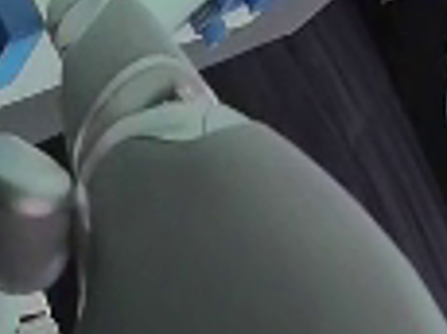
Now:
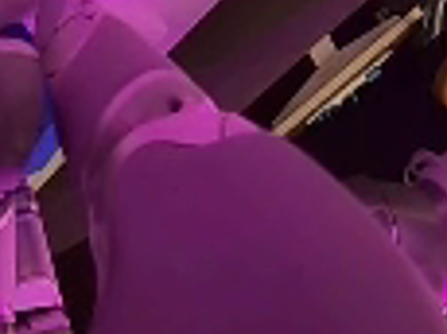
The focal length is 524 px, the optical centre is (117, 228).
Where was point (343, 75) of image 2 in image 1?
out of view
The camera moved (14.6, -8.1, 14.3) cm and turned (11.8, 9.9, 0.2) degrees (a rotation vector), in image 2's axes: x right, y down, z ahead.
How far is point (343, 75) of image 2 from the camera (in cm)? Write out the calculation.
Match in image 1: out of view, so can't triangulate
Estimated depth ≈ 146.7 cm
